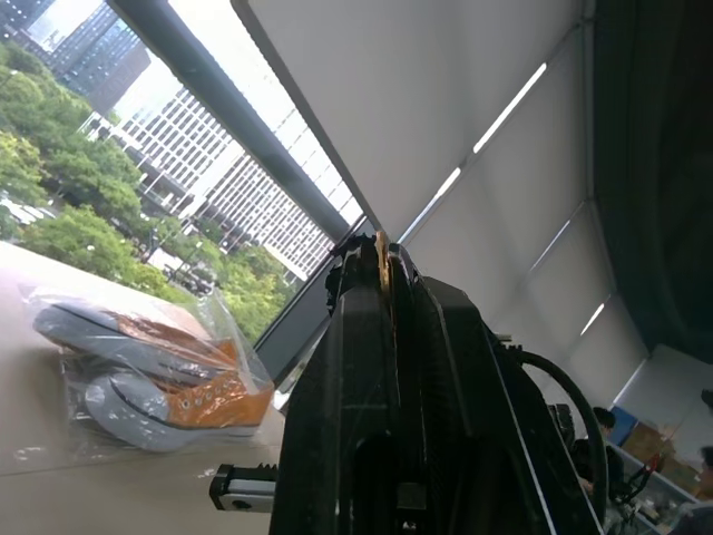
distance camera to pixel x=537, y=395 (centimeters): 6.4
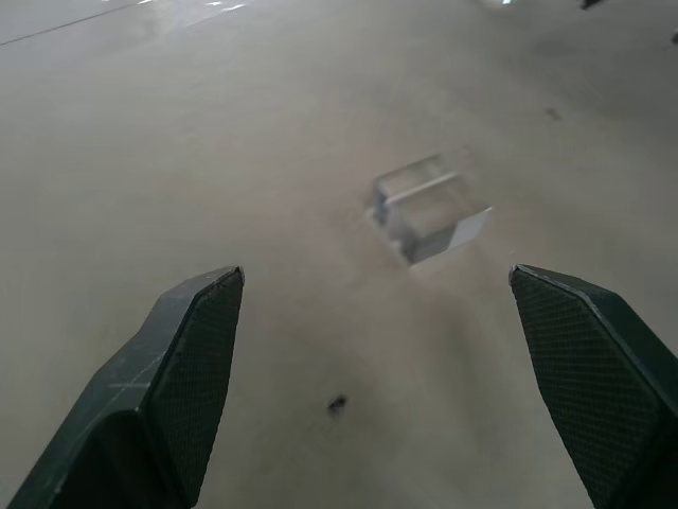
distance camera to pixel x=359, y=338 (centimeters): 11.8
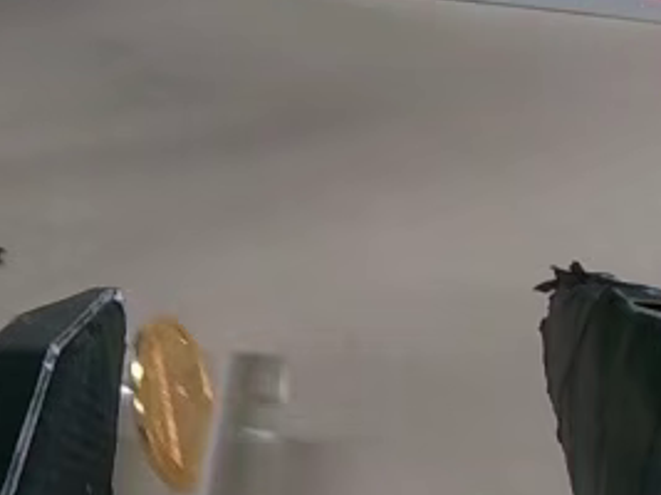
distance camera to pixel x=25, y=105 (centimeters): 22.9
